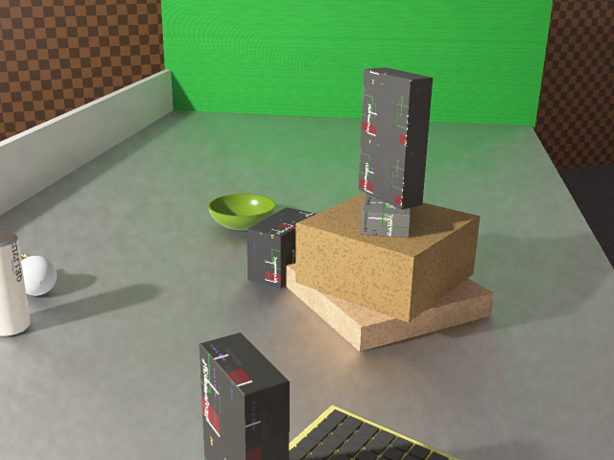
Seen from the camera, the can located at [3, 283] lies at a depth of 34.4 in.
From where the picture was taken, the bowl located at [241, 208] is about 52.6 in away.
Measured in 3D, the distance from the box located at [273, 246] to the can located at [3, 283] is 14.9 in.
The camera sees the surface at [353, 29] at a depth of 81.1 in.
